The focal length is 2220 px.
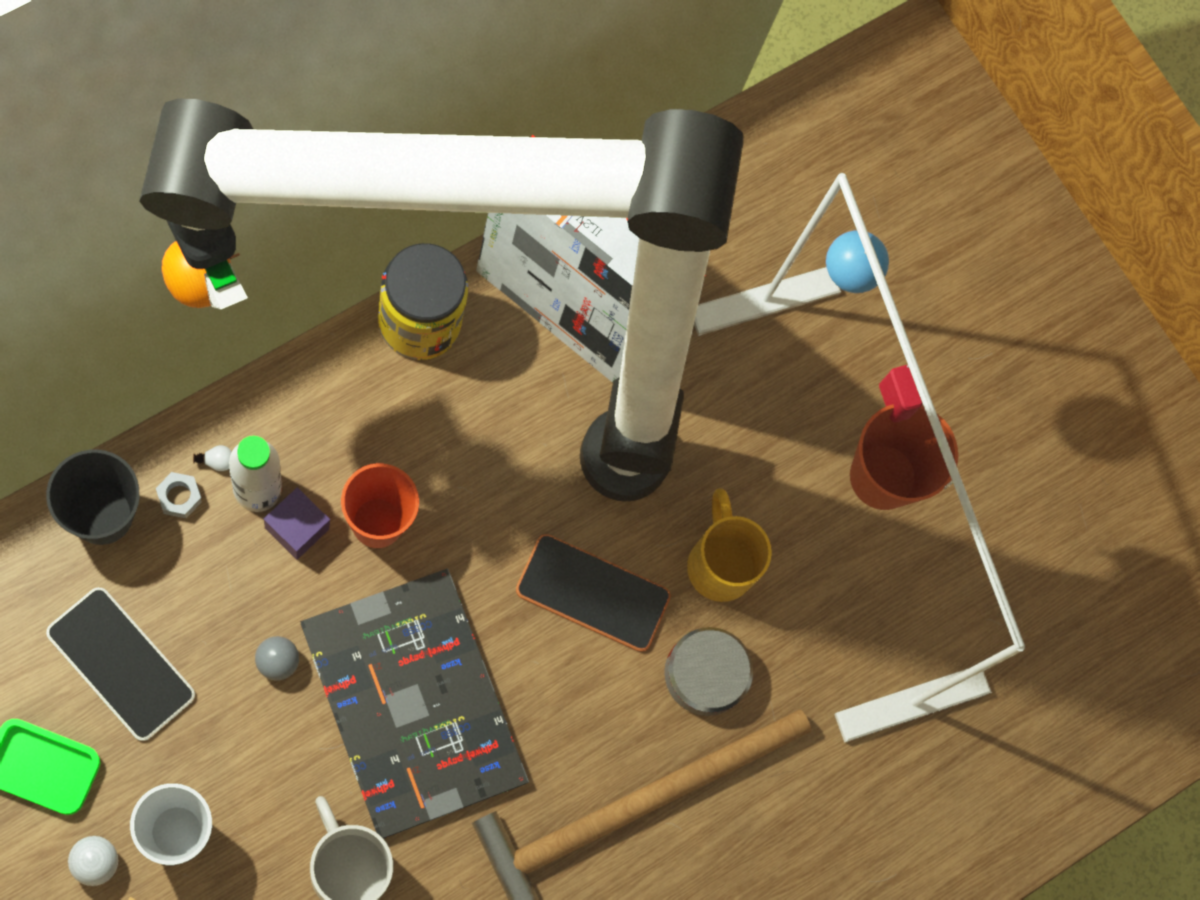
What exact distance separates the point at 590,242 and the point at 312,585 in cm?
45.8

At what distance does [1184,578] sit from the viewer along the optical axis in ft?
7.593

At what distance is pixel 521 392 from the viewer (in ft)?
7.466

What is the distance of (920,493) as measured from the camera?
201.4 centimetres

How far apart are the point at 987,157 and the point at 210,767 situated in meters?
1.045

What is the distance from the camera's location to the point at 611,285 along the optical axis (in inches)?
81.32

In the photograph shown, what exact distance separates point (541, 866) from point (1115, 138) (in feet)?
3.064

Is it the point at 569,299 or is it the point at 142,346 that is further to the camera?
the point at 142,346

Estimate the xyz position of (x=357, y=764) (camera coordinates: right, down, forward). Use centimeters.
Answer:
(-23.5, 30.4, 214.7)

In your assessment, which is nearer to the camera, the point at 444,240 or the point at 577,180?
the point at 577,180

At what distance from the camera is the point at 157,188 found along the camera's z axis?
1.651 m

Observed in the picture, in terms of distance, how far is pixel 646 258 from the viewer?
1.652m

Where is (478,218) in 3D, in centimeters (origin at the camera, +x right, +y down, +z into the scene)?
(-16.1, -30.8, 294.9)

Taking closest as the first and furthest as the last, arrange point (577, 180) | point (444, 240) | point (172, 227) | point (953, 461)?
point (577, 180) < point (172, 227) < point (953, 461) < point (444, 240)

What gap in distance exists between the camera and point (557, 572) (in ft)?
7.301

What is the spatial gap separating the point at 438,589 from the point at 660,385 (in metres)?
0.396

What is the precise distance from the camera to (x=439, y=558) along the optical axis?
2222mm
